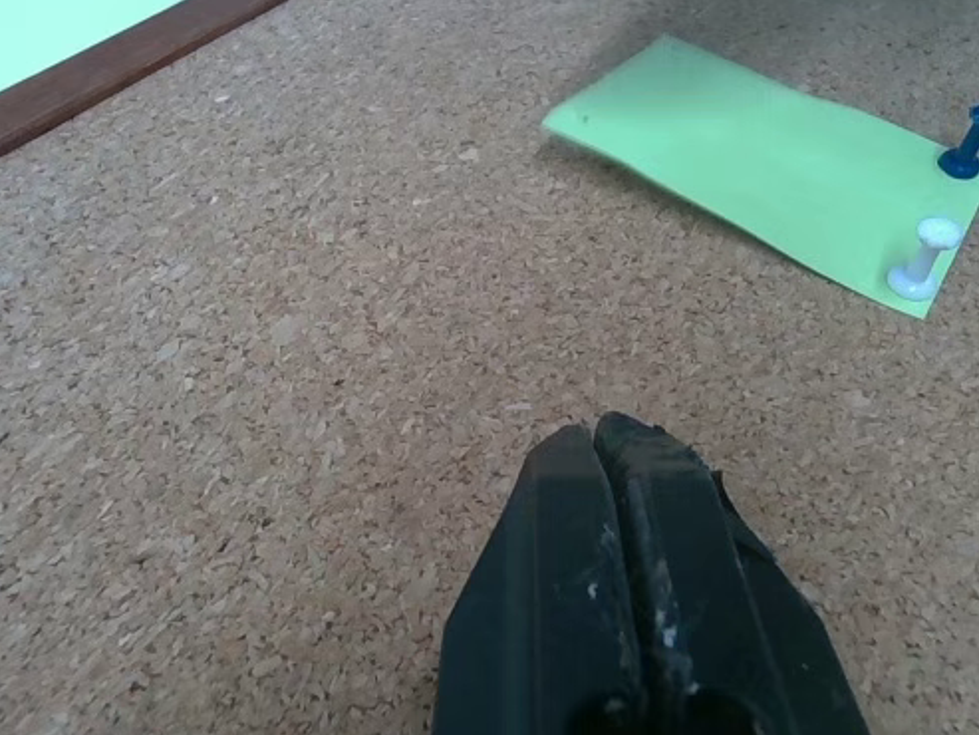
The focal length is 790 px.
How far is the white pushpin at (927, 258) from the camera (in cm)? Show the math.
Actual span ≈ 1.4 cm
Endpoints: (903, 297), (952, 220)
Span in the image = √((952 - 903)² + (297 - 220)²) = 91 px
Distance from the camera = focal length × actual span / span in the image = 790 × 1.4 / 91 = 12.2 cm
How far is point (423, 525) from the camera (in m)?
0.10
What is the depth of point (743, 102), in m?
0.16
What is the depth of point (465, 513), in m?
0.10
